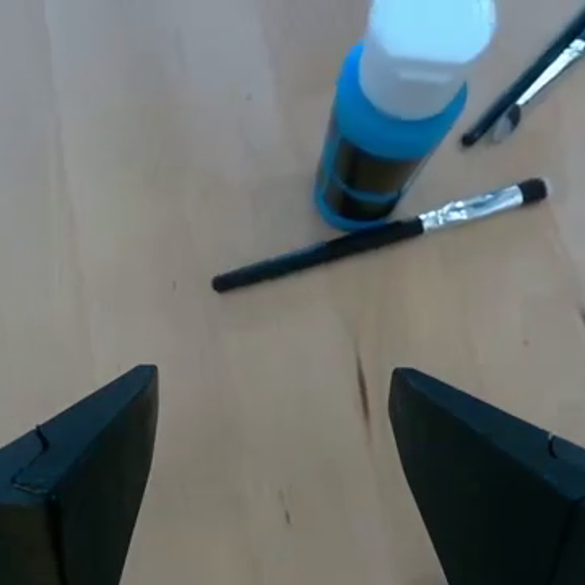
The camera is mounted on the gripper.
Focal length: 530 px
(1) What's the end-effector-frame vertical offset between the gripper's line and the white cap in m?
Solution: A correction of 0.070 m up.
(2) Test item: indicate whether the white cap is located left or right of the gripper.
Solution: Easy: right.
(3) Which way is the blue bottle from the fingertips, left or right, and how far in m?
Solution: Close to 0.031 m right.
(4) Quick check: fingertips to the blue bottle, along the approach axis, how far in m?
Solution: Around 0.035 m to go.
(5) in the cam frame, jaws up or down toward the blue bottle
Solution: It's up.
